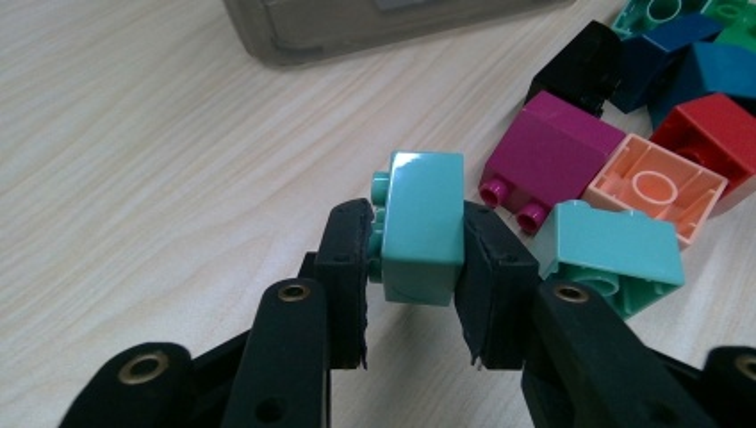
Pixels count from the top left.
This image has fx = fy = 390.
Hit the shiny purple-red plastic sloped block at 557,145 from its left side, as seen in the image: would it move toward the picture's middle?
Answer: no
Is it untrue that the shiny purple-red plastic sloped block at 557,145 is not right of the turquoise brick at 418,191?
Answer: yes
